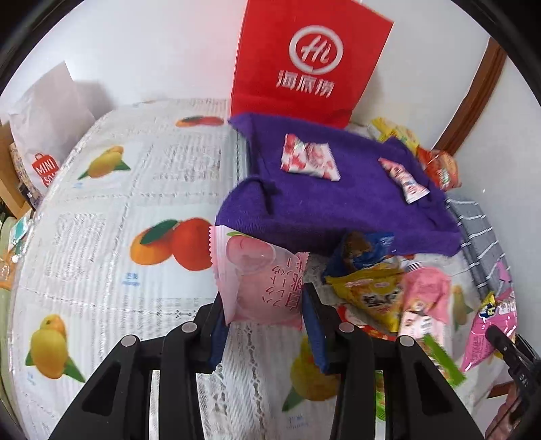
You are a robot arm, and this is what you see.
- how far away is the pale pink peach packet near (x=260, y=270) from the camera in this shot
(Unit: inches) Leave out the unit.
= 4.5
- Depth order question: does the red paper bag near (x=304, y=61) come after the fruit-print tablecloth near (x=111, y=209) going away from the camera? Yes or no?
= yes
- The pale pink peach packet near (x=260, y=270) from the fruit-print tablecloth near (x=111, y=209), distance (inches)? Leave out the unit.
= 7.1
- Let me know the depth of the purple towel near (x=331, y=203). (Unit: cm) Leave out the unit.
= 23.6
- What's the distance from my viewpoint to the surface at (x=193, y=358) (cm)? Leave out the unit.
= 6.4
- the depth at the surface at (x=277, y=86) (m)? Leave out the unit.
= 0.268
